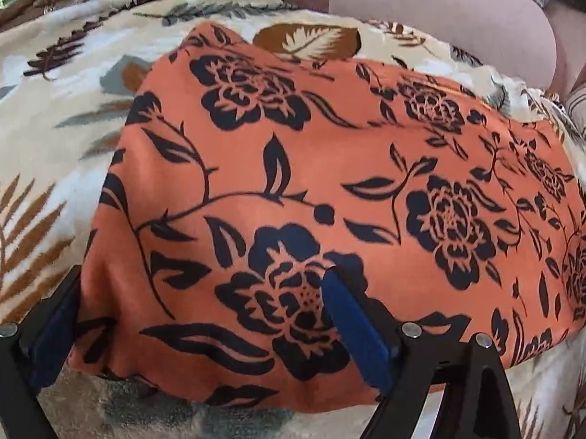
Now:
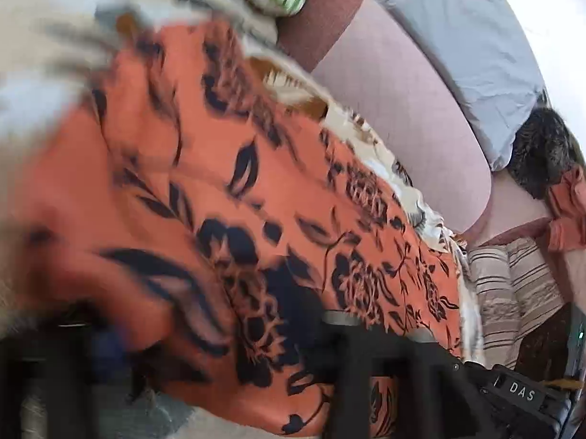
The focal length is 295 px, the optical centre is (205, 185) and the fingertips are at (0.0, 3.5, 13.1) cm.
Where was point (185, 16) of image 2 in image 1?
[179, 34]
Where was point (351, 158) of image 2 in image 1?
[400, 74]
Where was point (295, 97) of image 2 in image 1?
[321, 43]
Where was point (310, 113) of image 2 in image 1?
[343, 50]
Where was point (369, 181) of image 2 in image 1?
[427, 88]
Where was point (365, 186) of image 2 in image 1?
[426, 97]
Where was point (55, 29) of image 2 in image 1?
[74, 115]
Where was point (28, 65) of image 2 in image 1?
[67, 159]
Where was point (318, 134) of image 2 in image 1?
[355, 70]
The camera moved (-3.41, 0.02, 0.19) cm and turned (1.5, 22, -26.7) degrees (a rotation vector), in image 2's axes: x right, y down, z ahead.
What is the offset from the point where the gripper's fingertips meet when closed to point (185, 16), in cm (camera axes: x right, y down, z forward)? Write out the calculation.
In image 1: (179, 34)
Lens distortion: too large to triangulate
Depth by eye ≈ 27.0 cm
Right of the camera ≈ -2.1 cm
Down from the camera ≈ -17.6 cm
Offset = (right, down, depth) - fingertips = (-2.1, -17.6, 27.0) - (0.0, 3.5, 13.1) = (-2.1, -21.1, 13.9) cm
Between the fingers? no
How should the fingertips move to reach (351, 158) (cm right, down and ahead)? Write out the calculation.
In image 1: (400, 74)
Lens distortion: too large to triangulate
Depth by eye ≈ 26.8 cm
Right of the camera ≈ 14.6 cm
Down from the camera ≈ -2.7 cm
Offset = (right, down, depth) - fingertips = (14.6, -2.7, 26.8) - (0.0, 3.5, 13.1) = (14.6, -6.2, 13.7) cm
Between the fingers? no
